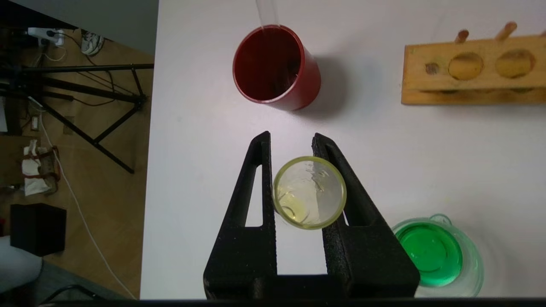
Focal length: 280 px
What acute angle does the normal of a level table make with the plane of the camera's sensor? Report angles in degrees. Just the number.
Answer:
66
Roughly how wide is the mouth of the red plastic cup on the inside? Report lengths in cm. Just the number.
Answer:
7.7
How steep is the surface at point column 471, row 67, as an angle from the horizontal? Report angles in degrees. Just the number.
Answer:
7
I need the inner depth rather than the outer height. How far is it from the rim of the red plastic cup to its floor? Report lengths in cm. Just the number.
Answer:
9.3
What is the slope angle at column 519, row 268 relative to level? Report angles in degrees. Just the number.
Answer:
0
